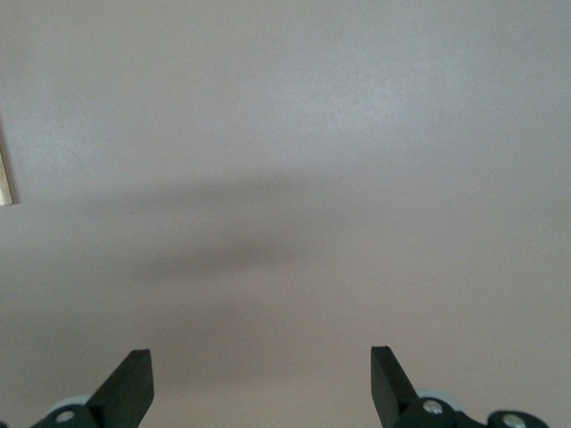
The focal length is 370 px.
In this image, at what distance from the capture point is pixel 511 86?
19.87 inches

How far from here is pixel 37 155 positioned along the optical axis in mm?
556

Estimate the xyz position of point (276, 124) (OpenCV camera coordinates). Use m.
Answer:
(-0.012, -0.128, 0.531)

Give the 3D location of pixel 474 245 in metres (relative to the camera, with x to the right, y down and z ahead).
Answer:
(0.284, 0.047, 0.552)

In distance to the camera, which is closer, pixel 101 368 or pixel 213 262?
pixel 213 262

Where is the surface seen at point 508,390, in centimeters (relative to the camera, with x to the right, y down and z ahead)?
(36.6, 28.9, 59.8)

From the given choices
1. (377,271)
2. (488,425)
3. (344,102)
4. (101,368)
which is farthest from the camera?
(101,368)

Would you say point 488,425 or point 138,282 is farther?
point 138,282

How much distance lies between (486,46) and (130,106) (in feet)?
1.639

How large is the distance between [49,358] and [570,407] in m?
0.874

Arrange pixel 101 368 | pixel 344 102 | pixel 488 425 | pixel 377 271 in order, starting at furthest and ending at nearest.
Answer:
pixel 101 368 → pixel 377 271 → pixel 344 102 → pixel 488 425

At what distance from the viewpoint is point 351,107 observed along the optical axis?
52.1 cm

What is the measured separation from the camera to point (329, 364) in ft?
1.982

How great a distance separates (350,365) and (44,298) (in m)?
0.513

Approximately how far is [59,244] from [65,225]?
35mm

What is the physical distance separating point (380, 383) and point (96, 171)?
1.789 feet

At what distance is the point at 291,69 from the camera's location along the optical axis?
51.4 centimetres

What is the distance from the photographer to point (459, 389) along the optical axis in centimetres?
60.2

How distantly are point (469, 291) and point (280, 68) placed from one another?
0.436 m

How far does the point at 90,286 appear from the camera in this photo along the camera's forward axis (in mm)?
597

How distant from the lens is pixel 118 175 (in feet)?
1.827

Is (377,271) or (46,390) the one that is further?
(46,390)

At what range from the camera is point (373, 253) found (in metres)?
0.563
